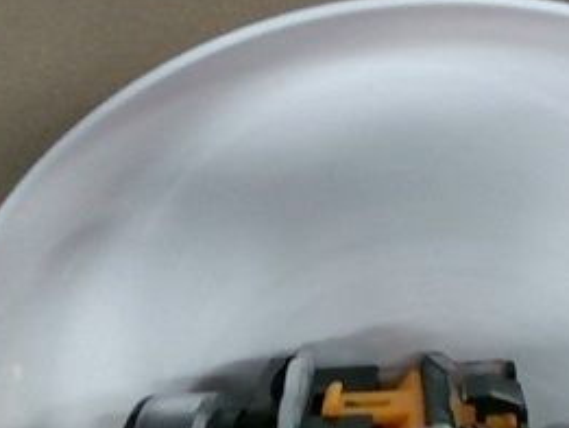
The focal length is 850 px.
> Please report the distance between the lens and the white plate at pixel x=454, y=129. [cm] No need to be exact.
14 cm
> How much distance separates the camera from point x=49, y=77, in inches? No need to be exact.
6 in
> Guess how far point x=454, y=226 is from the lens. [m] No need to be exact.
0.14 m
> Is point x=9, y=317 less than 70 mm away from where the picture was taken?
no
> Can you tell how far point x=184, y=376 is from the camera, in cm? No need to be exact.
16 cm
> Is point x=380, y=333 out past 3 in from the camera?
yes
